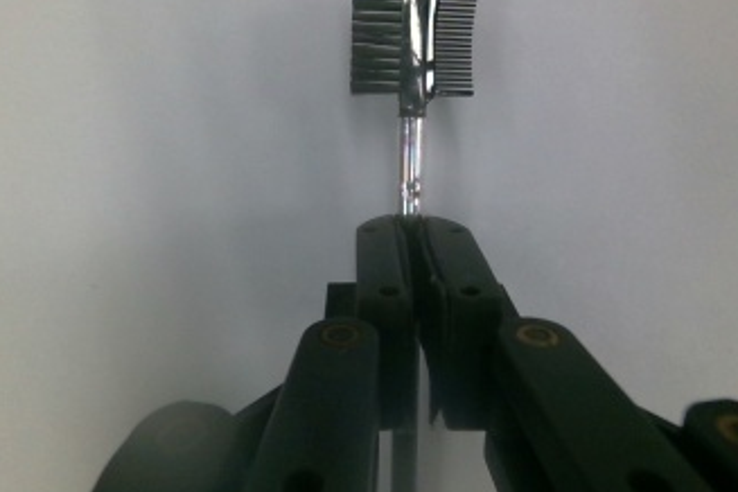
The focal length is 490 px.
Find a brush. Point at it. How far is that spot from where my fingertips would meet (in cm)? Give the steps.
Where the fingertips would meet: pixel (403, 254), depth: about 11.2 cm
Brush: pixel (414, 12), depth: about 8.6 cm
Forward = object depth - fingertip depth = 8.6 - 11.2 = -2.6 cm
Right of the fingertips: about 0.0 cm
Down from the fingertips: about -4.4 cm
Total distance = sqrt(forward^2 + right^2 + down^2) = sqrt((-2.6)^2 + 0.0^2 + (-4.4)^2) = 5.1 cm
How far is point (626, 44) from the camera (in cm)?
11.4
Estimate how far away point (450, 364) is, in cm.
7.2
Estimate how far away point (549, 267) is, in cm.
11.9
